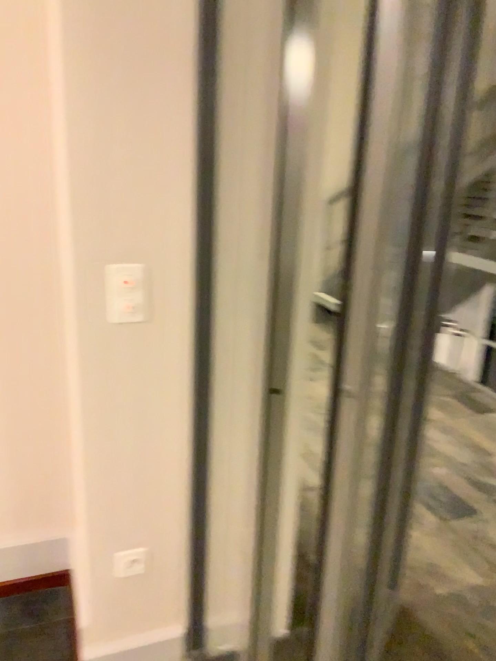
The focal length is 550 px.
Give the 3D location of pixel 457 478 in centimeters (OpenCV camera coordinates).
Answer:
(106, 78, 277)

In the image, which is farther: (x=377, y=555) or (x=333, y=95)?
(x=377, y=555)

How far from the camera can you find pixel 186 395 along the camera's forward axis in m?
1.47

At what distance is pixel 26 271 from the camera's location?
1.67 meters

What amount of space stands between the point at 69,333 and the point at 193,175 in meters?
0.47

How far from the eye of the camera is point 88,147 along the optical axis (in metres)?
1.23

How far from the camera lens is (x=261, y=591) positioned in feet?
3.62

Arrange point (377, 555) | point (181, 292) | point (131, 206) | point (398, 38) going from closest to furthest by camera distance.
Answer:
point (398, 38), point (131, 206), point (181, 292), point (377, 555)

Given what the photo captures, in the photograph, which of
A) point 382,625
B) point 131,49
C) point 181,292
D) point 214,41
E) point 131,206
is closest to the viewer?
point 214,41

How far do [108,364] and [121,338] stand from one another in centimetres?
7

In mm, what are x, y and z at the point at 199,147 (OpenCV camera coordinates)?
(-108, -397, 1238)

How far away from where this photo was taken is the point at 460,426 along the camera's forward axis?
334 centimetres

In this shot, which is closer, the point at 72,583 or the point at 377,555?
the point at 72,583

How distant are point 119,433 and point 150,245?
19.5 inches

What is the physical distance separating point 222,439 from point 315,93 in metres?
0.91

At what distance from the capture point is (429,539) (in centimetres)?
230

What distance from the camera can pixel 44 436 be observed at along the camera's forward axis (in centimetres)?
180

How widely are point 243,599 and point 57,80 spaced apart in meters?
1.43

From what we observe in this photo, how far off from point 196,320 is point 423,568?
1498mm

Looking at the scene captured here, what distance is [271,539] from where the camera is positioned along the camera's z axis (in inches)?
42.1

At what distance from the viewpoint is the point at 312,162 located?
0.83m

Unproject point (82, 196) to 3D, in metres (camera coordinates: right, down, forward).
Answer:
(-0.40, -0.31, 1.32)
